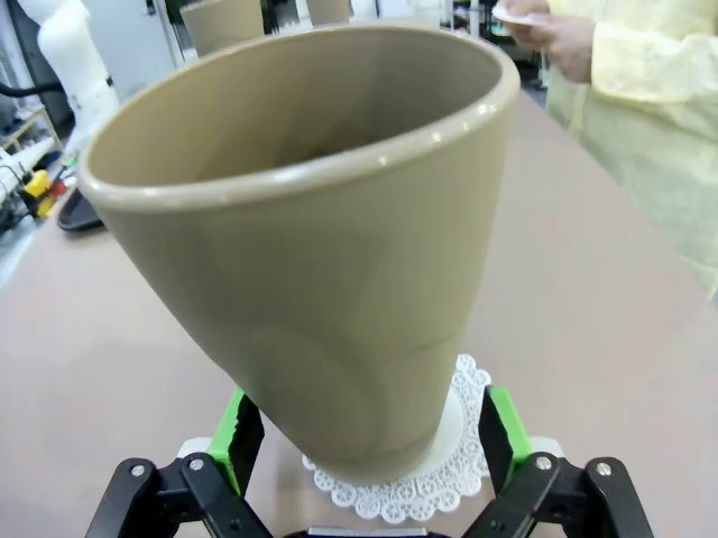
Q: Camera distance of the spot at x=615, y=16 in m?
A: 0.347 m
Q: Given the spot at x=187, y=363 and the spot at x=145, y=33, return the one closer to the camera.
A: The spot at x=187, y=363
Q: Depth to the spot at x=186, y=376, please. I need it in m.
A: 0.217 m
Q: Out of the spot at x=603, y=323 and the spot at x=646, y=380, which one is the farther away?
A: The spot at x=603, y=323
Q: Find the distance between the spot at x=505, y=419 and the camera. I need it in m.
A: 0.109 m
